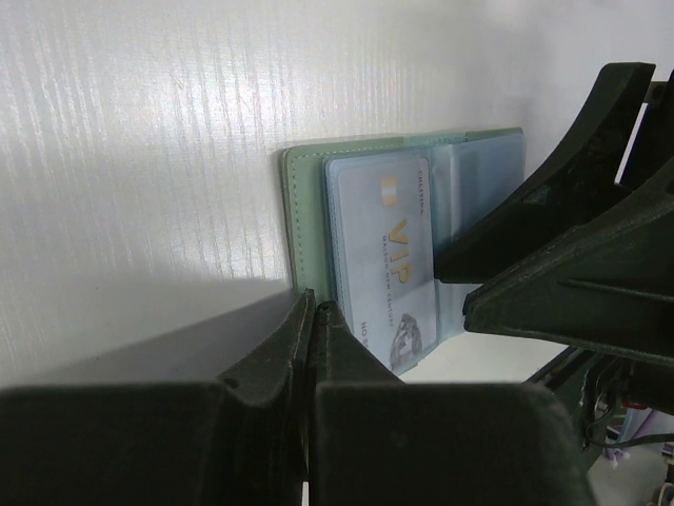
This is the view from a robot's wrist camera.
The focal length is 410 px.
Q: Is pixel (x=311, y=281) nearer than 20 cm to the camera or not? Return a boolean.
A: true
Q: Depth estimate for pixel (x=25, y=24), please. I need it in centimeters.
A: 9.2 cm
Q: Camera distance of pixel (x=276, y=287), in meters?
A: 0.145 m
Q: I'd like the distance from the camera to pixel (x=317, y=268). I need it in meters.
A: 0.151 m
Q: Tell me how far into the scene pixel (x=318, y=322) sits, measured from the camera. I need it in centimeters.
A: 12.0 cm
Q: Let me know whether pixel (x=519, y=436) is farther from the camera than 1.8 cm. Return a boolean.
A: true
